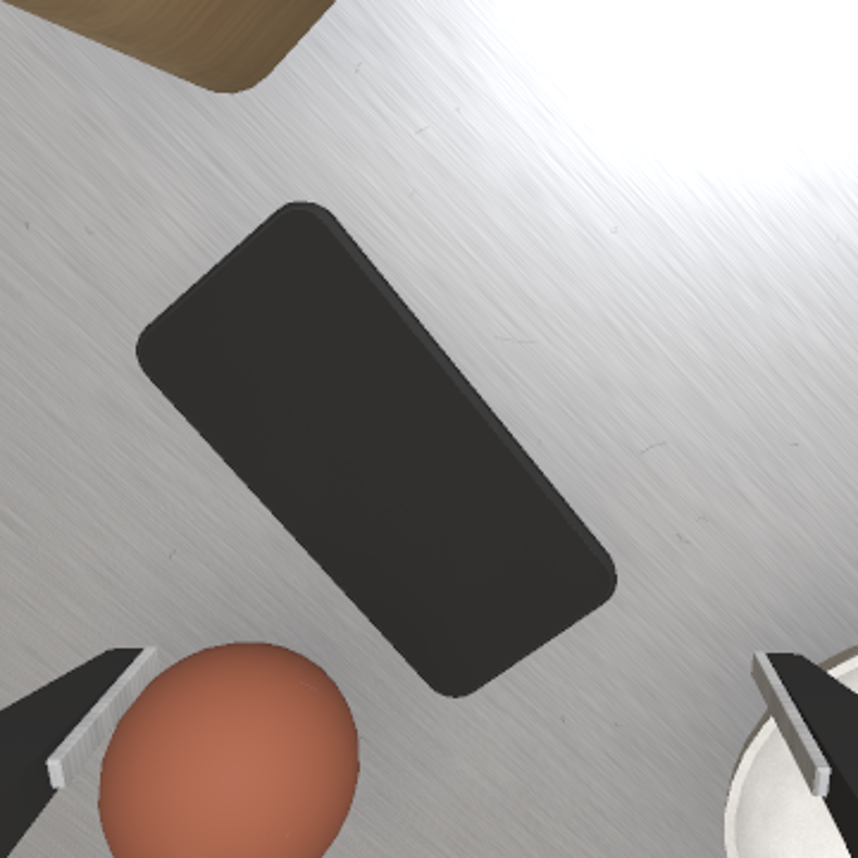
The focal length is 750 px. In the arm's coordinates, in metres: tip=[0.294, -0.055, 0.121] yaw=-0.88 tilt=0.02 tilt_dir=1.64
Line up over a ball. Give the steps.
Ball: at (232, 759)
Going straight down, the gripper lands at: (489, 465)
Error right in the image ≈ -0.059 m
Error up in the image ≈ -0.059 m
Image right, in the arm's axes = (cos(yaw), sin(yaw)) = (cos(-0.88), sin(-0.88)) = (0.637, -0.771)
Image up, in the arm's axes = (-sin(yaw), cos(yaw)) = (0.771, 0.637)
Move = error right × image right + error up × image up = -0.059 × (0.637, -0.771) + (-0.059) × (0.771, 0.637) = (-0.083, 0.008) m
Goal = tip + move = (0.294, -0.055) + (-0.083, 0.008) = (0.211, -0.047) m
Distance to move = √((-0.083)² + 0.008²) = 0.083 m
Lined up before moving (within 0.02 m)? 0.083 ≥ 0.02, so no
